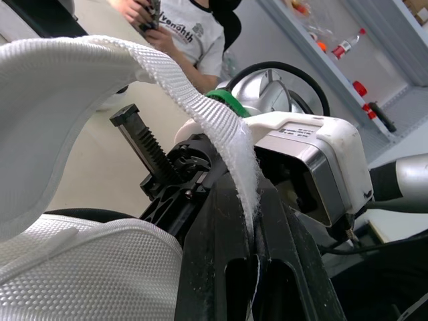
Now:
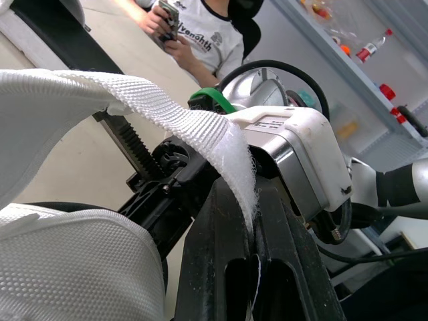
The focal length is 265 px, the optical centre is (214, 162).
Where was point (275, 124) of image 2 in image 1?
[303, 133]
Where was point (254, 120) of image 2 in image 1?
[278, 126]
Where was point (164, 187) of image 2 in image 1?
[187, 192]
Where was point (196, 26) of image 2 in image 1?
[177, 16]
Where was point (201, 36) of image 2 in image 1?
[182, 27]
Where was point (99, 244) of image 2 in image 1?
[146, 256]
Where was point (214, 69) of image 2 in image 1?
[195, 61]
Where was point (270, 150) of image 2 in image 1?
[305, 159]
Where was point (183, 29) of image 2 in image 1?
[164, 18]
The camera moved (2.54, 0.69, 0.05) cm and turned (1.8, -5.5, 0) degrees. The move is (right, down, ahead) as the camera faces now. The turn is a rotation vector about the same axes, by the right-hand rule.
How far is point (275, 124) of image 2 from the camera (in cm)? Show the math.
In image 1: (303, 133)
Lens distortion: small
With the camera's turn undone = (303, 133) rotated by (-1.8, 5.5, 0) degrees = (332, 140)
Parallax in x = 332 − 275 = 57 px
Pixels from centre = 332 − 214 = 118 px
Depth = (focal length × move right − pixels from centre × move ahead) / parallax = (265 × 2.54 − 118 × 0.05) / 57 = (673.1 − 5.9) / 57 = 667.2 / 57 = 11.7 cm
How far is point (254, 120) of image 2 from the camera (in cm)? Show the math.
In image 1: (278, 126)
Lens distortion: small
With the camera's turn undone = (278, 126) rotated by (-1.8, 5.5, 0) degrees = (305, 134)
Parallax in x = 305 − 254 = 51 px
Pixels from centre = 305 − 214 = 91 px
Depth = (focal length × move right − pixels from centre × move ahead) / parallax = (265 × 2.54 − 91 × 0.05) / 51 = (673.1 − 4.55) / 51 = 668.55 / 51 = 13.1 cm
